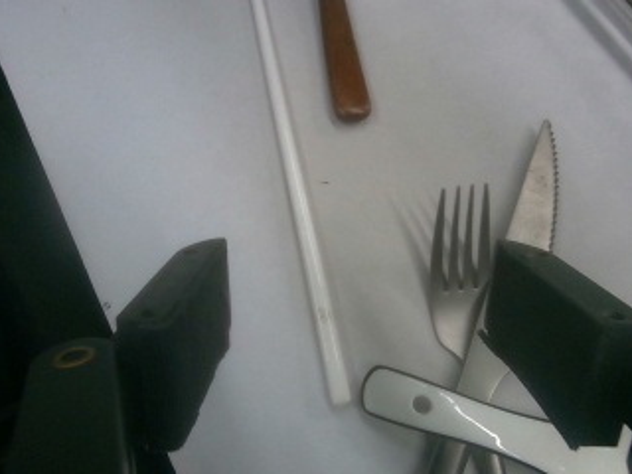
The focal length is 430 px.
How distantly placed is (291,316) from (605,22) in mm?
195

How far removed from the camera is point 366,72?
7.43 inches

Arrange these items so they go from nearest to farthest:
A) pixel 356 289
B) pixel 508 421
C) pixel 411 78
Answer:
pixel 508 421 → pixel 356 289 → pixel 411 78

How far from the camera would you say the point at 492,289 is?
0.101 m

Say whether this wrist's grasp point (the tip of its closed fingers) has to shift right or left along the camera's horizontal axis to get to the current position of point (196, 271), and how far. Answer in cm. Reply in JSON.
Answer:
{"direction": "left", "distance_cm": 3.3}

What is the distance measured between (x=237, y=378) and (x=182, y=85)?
0.125 metres

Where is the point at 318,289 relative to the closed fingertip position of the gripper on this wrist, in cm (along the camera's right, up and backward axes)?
(-0.9, -1.4, -5.3)

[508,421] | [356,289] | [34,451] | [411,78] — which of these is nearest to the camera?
[34,451]

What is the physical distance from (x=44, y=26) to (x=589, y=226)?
252 millimetres

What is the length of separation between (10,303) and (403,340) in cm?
17.2

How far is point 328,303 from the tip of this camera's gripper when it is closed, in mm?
55

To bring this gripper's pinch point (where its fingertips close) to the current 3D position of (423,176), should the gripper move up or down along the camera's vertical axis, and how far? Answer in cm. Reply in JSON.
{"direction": "up", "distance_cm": 3.1}

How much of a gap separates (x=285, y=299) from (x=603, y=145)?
0.149 metres

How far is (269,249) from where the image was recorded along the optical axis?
0.169m

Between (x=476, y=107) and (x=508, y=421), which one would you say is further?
(x=476, y=107)

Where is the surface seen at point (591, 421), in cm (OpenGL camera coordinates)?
(4.6, -3.1, -7.0)

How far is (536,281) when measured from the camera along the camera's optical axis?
0.084 meters

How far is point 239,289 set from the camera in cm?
16.5

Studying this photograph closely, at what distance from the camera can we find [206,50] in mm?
191

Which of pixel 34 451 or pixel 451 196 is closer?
pixel 34 451

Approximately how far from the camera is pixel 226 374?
15.8 centimetres

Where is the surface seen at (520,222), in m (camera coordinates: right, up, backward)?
(0.079, 0.006, -0.164)

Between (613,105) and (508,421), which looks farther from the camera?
(613,105)

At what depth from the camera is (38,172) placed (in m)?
0.180

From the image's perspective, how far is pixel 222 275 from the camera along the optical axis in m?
0.095

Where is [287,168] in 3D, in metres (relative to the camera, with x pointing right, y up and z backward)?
(-0.012, 0.028, -0.177)
